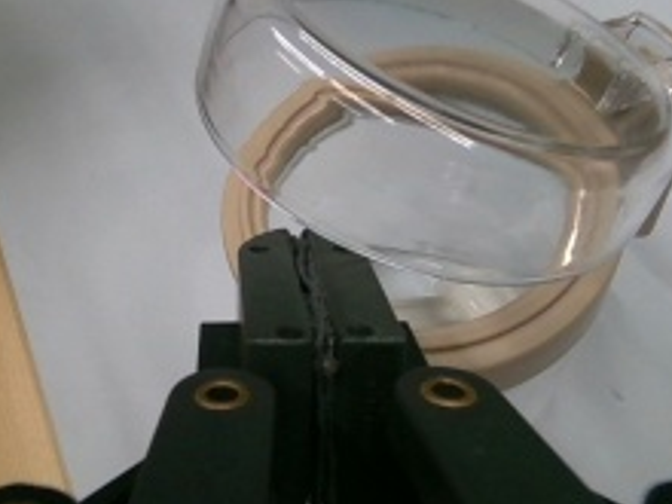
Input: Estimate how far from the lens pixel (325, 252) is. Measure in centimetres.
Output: 10.3 cm.
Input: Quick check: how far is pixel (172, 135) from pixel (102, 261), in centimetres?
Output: Estimated: 6.4 cm.
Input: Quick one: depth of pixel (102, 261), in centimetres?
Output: Maybe 25.0 cm.
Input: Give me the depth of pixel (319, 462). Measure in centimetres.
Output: 8.0 cm, roughly.
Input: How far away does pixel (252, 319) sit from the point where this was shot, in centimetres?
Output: About 8.2 cm.
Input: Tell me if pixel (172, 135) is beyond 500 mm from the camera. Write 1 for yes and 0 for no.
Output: 0
